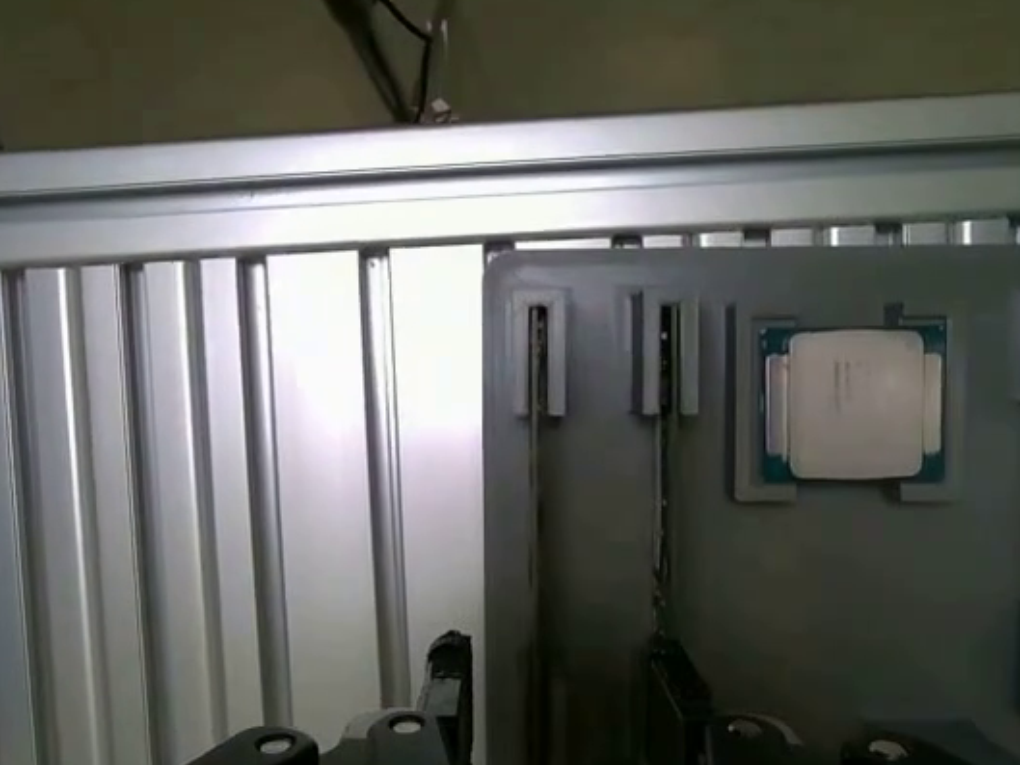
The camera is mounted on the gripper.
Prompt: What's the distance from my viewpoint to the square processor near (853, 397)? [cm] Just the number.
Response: 21.1

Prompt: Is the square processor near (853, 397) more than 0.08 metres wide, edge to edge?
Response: Nope.

